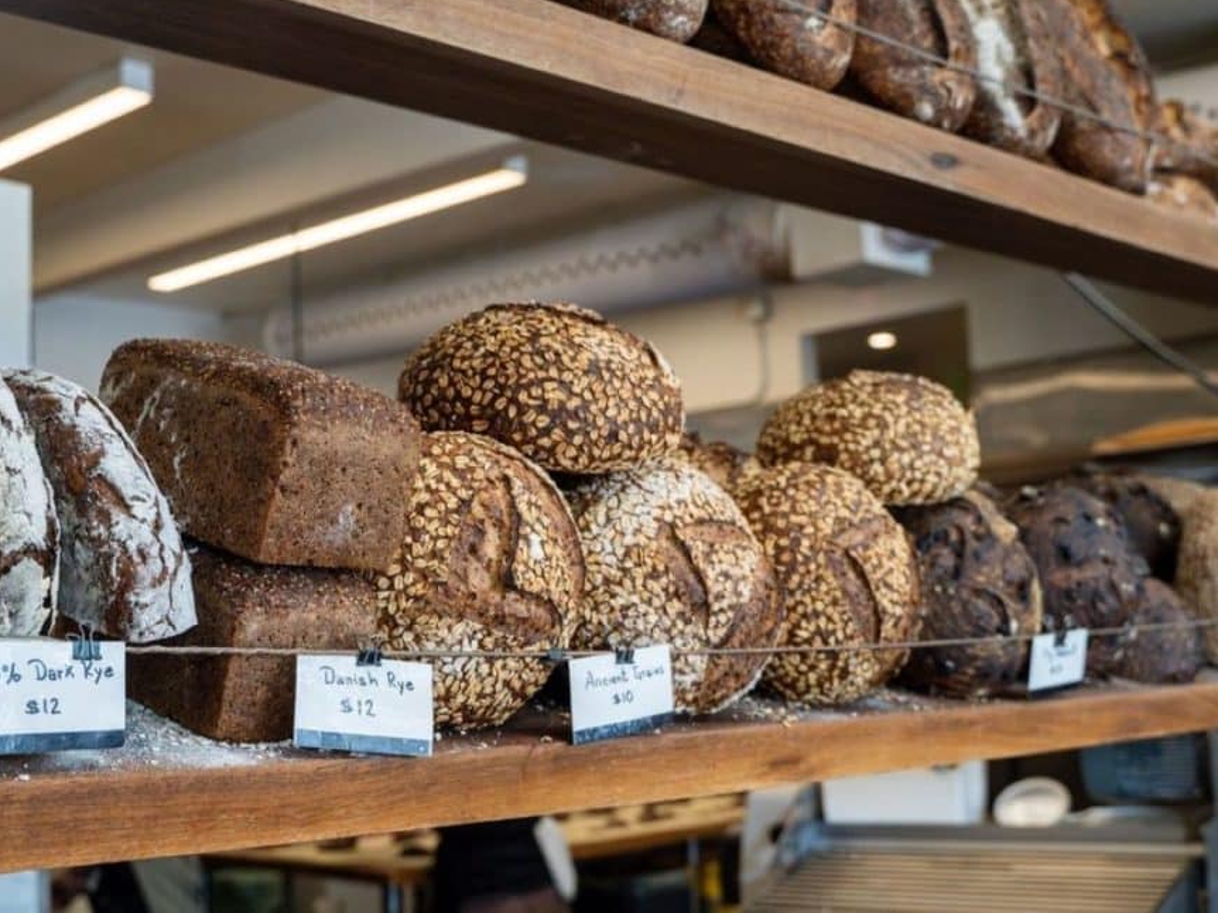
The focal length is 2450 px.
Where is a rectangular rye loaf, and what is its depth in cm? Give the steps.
Pixel: (267, 451)
Edges: (103, 373), (404, 517)
Size in pixels = sqrt((404 - 103)^2 + (517 - 373)^2) = 334 px
True size ≈ 21.8 cm
Distance from the camera = focal length * true size / size in pixels = 2450 * 21.8 / 334 = 159.9 cm
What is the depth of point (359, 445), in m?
1.603
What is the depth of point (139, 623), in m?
1.490
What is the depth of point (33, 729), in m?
1.374
